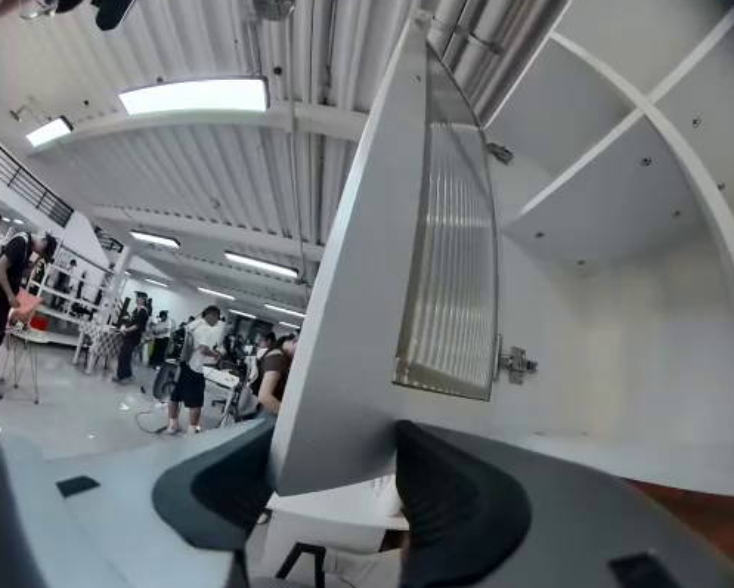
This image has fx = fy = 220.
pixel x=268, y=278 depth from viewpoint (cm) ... 385.1
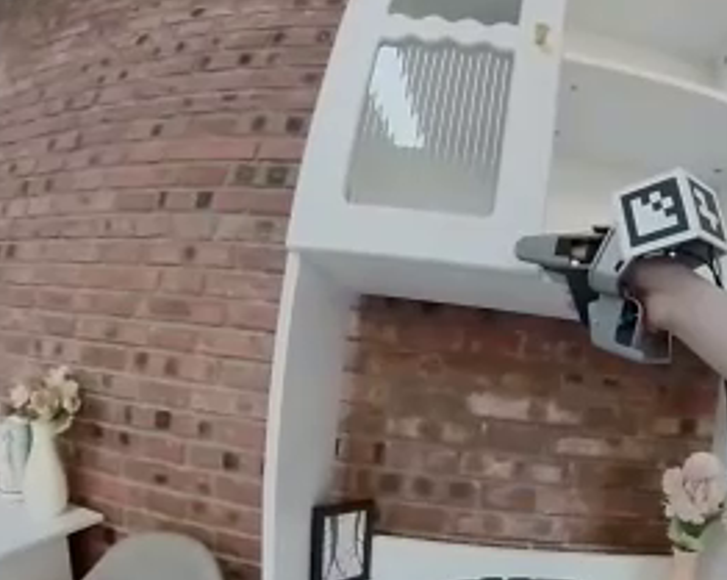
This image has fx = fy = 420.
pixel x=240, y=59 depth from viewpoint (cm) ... 102.1
